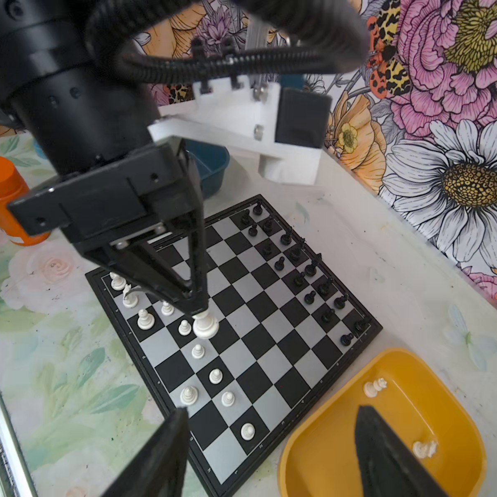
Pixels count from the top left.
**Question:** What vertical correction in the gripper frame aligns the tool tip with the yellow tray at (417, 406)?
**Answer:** down: 26.6 cm

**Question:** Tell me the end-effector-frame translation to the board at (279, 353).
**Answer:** right: 1.2 cm, down: 19.1 cm, forward: 22.9 cm

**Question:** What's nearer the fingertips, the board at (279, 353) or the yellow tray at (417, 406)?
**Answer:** board

